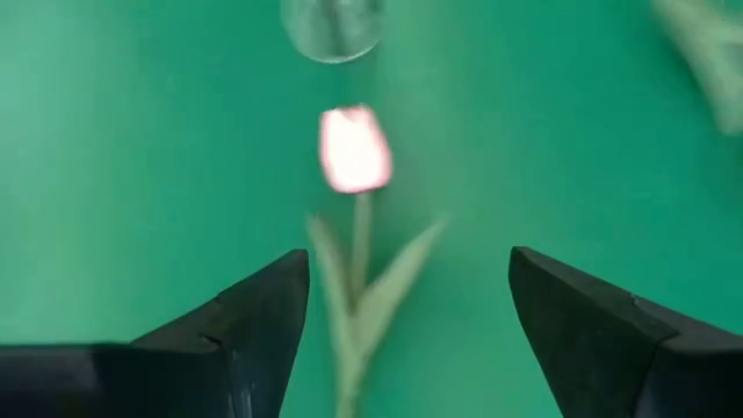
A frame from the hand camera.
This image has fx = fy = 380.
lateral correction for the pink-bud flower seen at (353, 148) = left
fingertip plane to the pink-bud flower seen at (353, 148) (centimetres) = 10
